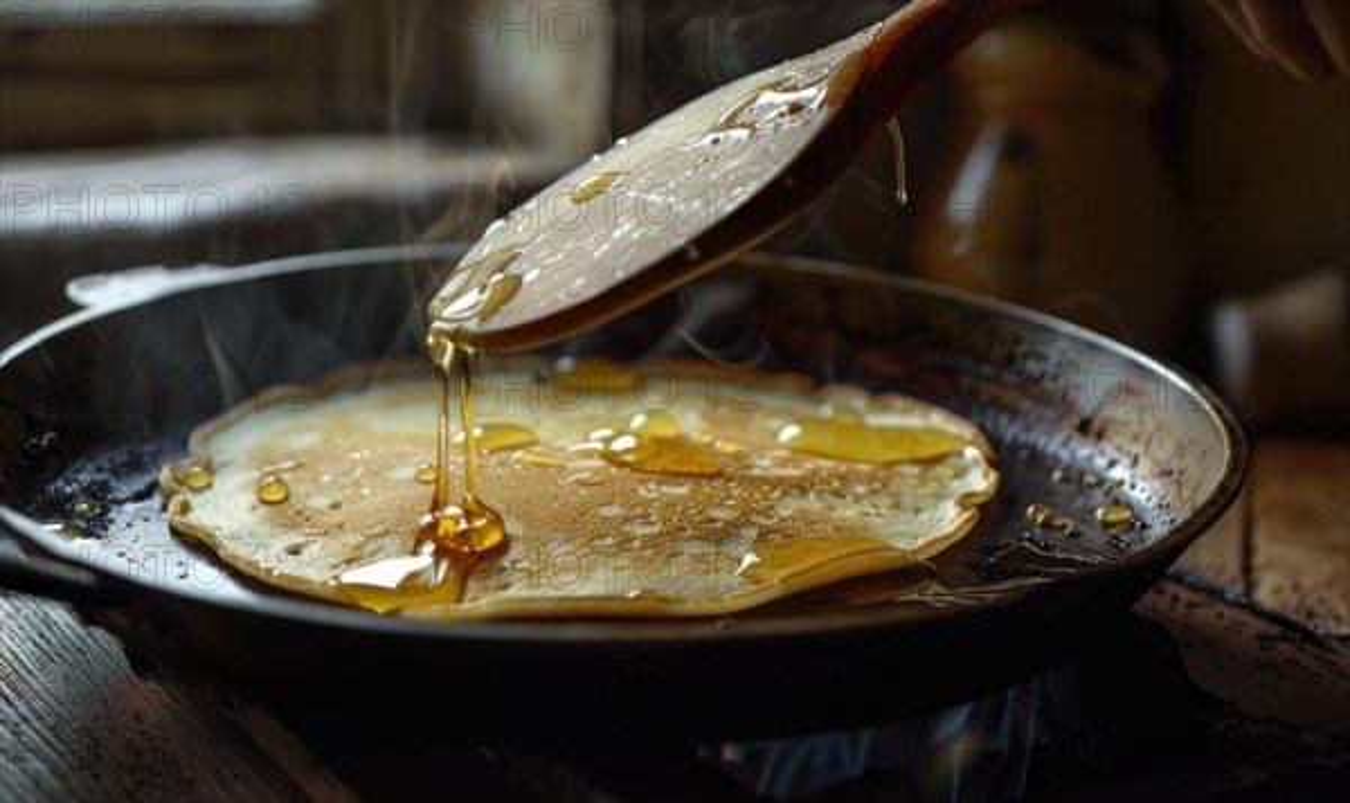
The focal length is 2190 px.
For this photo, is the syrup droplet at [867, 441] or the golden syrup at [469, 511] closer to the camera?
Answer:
The golden syrup is nearer the lens.
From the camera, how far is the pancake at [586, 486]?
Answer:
I'd say 0.469 m.
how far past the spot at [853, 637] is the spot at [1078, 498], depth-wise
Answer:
0.133 m, approximately.
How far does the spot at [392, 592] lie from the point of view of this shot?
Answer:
The spot at [392, 592] sits about 0.417 m away.
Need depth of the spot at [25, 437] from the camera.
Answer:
About 0.478 m from the camera.
